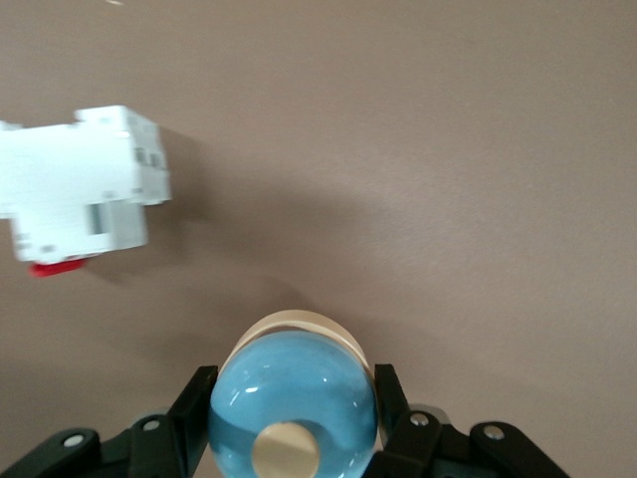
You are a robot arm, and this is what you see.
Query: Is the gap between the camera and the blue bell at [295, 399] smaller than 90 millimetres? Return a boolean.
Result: false
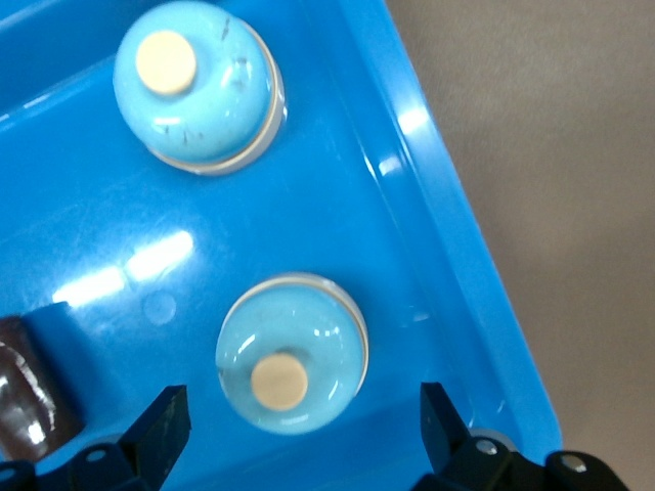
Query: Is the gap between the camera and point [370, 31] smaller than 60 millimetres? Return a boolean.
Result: false
